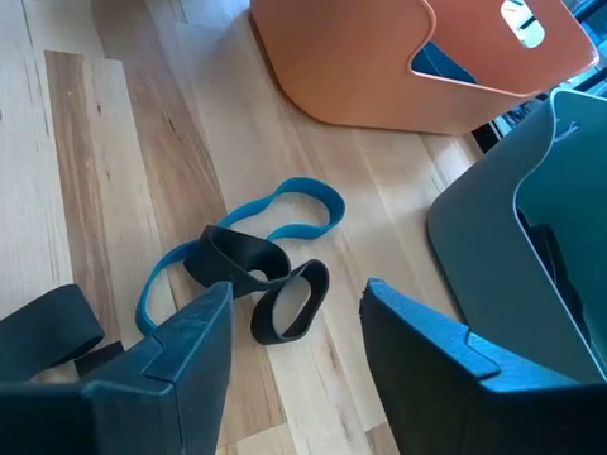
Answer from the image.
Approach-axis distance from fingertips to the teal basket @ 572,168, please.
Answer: 25.1 cm.
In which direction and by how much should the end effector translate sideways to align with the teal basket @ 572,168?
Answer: Right by 25.6 cm.
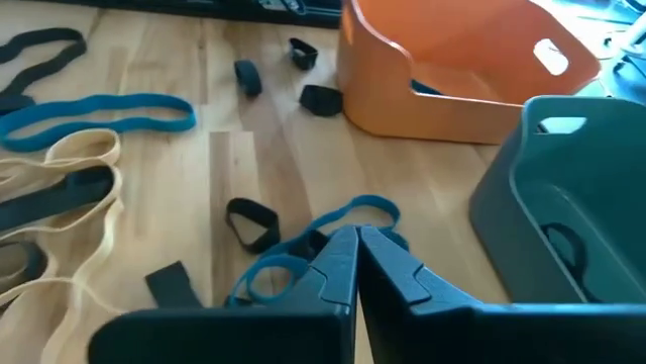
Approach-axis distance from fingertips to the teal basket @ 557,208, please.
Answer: 23.4 cm.
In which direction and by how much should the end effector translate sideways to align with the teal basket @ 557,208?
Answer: Right by 24.5 cm.
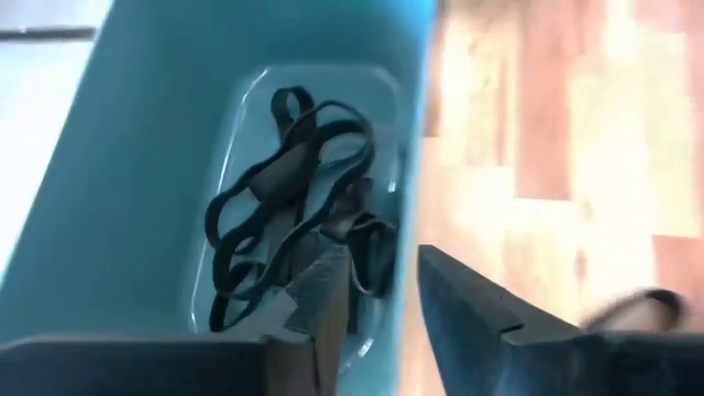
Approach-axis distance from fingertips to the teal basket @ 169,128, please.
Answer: 15.7 cm.
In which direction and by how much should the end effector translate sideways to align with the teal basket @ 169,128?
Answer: Left by 14.2 cm.
